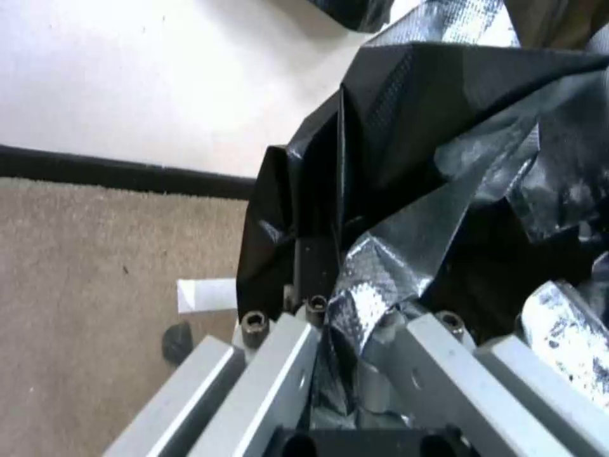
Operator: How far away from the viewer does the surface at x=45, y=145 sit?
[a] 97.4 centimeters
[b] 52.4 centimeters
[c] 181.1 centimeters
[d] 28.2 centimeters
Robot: b
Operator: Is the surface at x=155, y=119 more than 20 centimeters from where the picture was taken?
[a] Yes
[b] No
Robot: a
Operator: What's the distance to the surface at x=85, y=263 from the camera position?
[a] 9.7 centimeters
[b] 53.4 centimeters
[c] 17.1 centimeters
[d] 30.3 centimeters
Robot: b
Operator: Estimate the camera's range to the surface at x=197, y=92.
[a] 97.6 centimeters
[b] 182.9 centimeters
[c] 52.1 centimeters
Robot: c
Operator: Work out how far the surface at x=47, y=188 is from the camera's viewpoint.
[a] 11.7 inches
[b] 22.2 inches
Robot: b
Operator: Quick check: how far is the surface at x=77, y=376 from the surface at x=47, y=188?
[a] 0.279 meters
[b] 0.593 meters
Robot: a
